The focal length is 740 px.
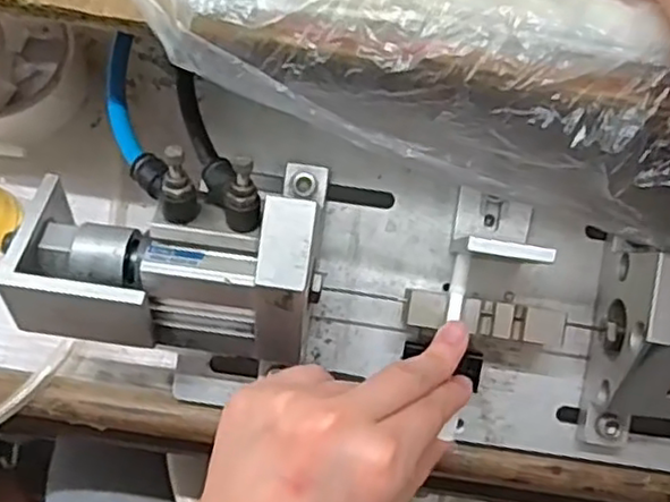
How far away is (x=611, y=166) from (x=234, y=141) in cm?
17.8

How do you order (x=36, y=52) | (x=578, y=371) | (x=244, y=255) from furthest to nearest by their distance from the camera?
(x=36, y=52), (x=578, y=371), (x=244, y=255)

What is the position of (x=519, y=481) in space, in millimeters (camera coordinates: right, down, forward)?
(92, 114, 359)

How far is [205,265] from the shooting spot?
29.7cm

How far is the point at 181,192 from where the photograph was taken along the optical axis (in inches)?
11.56

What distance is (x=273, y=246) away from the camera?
0.954ft

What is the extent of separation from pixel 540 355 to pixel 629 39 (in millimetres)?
159

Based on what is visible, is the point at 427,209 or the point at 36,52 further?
the point at 36,52

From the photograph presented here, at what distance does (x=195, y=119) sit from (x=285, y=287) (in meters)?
0.094

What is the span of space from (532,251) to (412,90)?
86 millimetres

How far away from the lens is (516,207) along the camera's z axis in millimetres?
350

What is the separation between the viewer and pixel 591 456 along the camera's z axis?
35.6 cm

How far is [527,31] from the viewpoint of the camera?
0.830 feet

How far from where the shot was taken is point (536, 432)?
356mm

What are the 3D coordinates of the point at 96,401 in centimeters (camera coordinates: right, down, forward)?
(-11.9, 7.6, 36.7)

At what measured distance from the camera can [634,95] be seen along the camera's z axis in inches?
10.08

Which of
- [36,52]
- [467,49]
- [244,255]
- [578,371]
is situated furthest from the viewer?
[36,52]

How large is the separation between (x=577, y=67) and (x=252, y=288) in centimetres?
14.4

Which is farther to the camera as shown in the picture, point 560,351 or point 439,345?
point 560,351

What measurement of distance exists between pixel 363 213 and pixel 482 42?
125 millimetres

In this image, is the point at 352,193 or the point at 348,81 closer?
the point at 348,81

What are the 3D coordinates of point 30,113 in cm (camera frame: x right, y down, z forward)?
(-16.4, -7.3, 40.5)

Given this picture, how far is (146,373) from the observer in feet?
1.240
